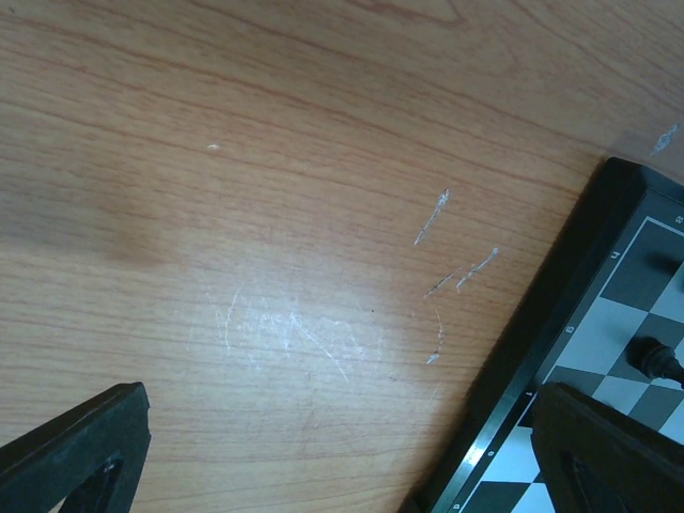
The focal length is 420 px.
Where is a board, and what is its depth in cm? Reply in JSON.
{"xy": [606, 289], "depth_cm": 15.4}
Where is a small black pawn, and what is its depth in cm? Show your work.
Position in the image: (649, 357)
Edge pixels: (649, 378), (667, 346)
Apparent size = √((667 − 649)² + (378 − 346)²) = 37 px
Physical size ≈ 1.5 cm
Distance from the camera = focal length × physical size / apparent size = 420 × 1.5 / 37 = 17.0 cm
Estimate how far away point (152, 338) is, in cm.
13.0
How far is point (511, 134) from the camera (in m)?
0.136
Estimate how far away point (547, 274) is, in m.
0.162
